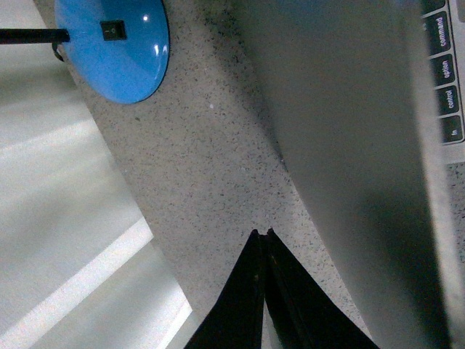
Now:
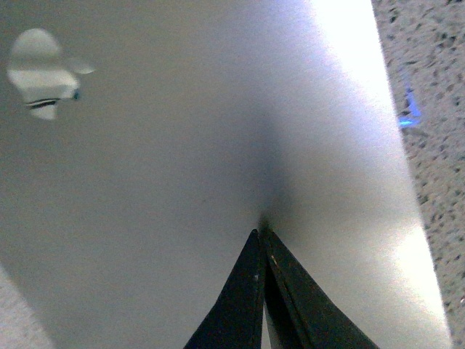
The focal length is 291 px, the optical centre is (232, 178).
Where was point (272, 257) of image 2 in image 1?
on the gripper
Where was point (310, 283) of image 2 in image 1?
on the gripper
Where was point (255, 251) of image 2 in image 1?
on the gripper
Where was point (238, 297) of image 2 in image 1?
on the gripper
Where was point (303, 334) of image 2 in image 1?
on the gripper
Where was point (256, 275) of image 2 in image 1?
on the gripper
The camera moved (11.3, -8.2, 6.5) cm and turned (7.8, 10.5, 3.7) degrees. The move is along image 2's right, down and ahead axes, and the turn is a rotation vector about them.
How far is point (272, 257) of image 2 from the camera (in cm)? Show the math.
In image 1: it moves with the camera, so can't triangulate
Estimated depth ≈ 8.1 cm
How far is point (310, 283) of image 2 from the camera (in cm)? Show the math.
In image 1: it moves with the camera, so can't triangulate
Estimated depth ≈ 7.2 cm
